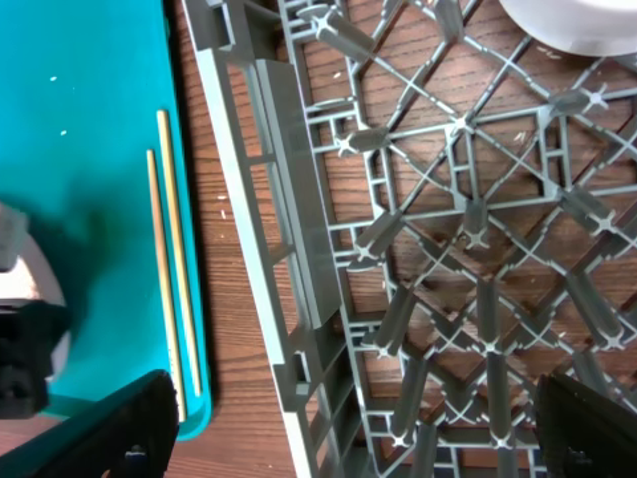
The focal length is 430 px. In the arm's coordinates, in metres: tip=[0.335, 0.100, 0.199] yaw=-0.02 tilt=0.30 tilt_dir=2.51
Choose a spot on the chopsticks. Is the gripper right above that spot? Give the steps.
Chopsticks: pixel (162, 252)
Where the gripper would land: (432, 218)
Offset right in the image ~ -0.216 m
Offset up in the image ~ -0.044 m
Image right, in the arm's axes = (cos(yaw), sin(yaw)) = (cos(-0.02), sin(-0.02)) = (1.000, -0.020)
Image up, in the arm's axes = (-sin(yaw), cos(yaw)) = (0.020, 1.000)
Move = offset right * image right + offset up * image up = -0.216 * (1.000, -0.020) + (-0.044) * (0.020, 1.000) = (-0.217, -0.040) m
Target = tip + move = (0.335, 0.100) + (-0.217, -0.040) = (0.118, 0.060) m
Distance to move = sqrt((-0.217)**2 + (-0.040)**2) = 0.221 m
Lined up (within 0.02 m)? 0.221 >= 0.02, so no
